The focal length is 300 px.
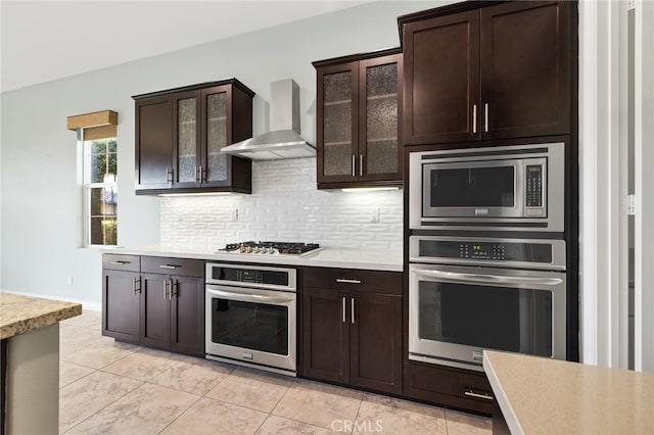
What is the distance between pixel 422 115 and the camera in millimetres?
1938

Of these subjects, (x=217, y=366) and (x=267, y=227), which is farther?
(x=267, y=227)

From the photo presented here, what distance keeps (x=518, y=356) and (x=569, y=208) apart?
1274mm

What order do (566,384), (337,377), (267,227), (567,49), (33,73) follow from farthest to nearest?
(33,73)
(267,227)
(337,377)
(567,49)
(566,384)

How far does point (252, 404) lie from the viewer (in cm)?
203

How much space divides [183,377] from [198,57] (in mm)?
3222

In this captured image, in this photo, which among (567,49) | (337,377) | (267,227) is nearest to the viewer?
(567,49)

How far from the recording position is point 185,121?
3.00 m

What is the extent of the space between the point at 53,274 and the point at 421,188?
504cm

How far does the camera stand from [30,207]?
171 inches

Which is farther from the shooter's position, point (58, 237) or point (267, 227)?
point (58, 237)

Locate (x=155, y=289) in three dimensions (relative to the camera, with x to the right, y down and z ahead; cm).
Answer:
(-153, 64, 272)

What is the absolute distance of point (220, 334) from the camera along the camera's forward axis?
8.11 feet

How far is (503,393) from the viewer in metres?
0.62

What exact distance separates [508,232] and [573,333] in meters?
0.63

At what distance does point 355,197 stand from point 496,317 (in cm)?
146

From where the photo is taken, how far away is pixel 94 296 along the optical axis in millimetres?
3967

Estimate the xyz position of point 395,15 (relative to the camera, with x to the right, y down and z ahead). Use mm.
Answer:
(608, -1780, 2686)

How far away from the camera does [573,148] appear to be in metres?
1.65

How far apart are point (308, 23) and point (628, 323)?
10.5 ft

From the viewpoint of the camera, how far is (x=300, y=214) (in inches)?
117

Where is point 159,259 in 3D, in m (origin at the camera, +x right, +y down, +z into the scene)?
(-1.48, 0.38, 2.70)

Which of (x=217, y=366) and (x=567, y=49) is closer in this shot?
(x=567, y=49)
